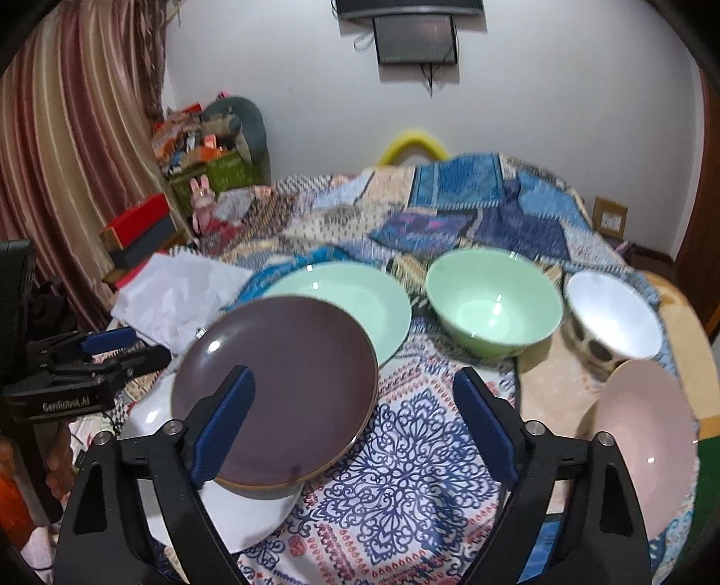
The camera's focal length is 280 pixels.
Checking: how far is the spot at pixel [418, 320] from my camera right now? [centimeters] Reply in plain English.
The spot at pixel [418, 320] is at a depth of 29.0 cm.

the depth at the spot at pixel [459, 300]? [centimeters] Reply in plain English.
Measured from the camera, the spot at pixel [459, 300] is 29.4 cm away.

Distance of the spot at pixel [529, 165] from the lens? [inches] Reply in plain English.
The distance between the lens and the spot at pixel [529, 165] is 23.6 in.

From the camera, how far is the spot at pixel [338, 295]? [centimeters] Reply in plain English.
The spot at pixel [338, 295] appears at a camera distance of 34.9 cm.

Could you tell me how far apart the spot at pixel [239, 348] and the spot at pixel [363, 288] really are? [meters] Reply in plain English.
The spot at pixel [239, 348] and the spot at pixel [363, 288] sit about 0.167 m from each other.

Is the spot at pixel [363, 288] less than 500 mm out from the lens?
yep

